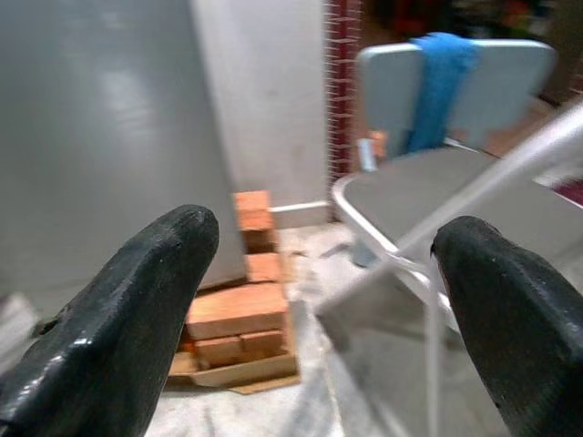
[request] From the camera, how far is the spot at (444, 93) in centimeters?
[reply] The spot at (444, 93) sits about 75.7 cm away.
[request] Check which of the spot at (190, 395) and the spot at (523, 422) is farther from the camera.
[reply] It would be the spot at (190, 395).
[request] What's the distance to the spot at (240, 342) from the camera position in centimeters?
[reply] Approximately 81.4 cm.
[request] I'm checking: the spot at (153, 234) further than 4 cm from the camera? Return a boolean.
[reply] True
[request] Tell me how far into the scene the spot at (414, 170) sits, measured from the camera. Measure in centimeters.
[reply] Depth: 78.3 cm.
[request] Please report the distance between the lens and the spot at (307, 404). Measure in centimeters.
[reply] 80.4 cm from the camera.
